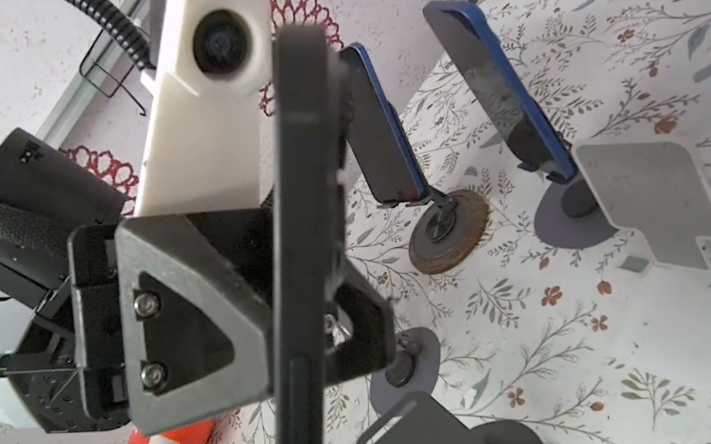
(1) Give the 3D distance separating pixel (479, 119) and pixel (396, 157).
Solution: 7.0in
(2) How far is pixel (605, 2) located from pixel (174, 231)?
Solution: 21.8in
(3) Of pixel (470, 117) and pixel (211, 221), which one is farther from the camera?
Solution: pixel (470, 117)
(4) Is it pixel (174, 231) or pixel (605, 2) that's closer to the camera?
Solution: pixel (174, 231)
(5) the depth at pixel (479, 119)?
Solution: 24.4in
